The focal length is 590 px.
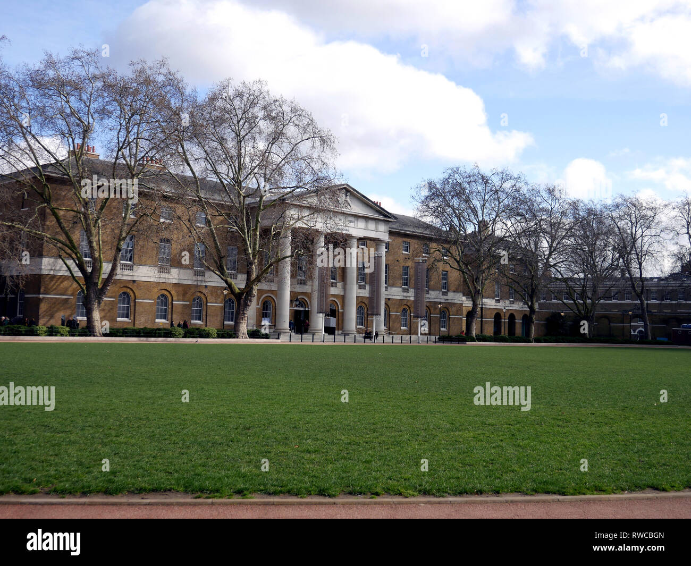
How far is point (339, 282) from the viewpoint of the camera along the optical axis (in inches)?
2717

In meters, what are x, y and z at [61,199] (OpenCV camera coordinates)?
(-23.37, -6.92, 48.91)

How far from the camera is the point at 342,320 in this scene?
68.2m

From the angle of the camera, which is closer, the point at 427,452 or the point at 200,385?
the point at 427,452

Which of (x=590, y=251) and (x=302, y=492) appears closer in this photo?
(x=302, y=492)

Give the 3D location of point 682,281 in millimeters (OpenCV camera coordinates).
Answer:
(37905, -180, 66812)

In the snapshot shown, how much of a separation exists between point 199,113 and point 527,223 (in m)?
35.8

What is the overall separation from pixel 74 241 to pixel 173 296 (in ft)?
42.5

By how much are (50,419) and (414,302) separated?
5683 centimetres

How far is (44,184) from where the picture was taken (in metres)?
39.2

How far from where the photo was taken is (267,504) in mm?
6477

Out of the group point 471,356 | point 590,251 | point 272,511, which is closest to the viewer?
point 272,511

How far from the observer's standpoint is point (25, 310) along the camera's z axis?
4900 centimetres

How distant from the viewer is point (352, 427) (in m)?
10.5

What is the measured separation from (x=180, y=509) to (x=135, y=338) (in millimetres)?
36390

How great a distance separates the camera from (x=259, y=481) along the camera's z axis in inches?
282

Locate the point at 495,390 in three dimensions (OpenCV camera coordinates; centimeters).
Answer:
(400, 287, 1585)

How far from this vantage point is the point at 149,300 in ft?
178

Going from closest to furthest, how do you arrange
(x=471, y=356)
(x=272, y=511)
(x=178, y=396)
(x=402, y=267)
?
(x=272, y=511) < (x=178, y=396) < (x=471, y=356) < (x=402, y=267)

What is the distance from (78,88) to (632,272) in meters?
61.7

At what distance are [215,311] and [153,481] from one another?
2105 inches

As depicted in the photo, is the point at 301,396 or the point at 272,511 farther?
the point at 301,396
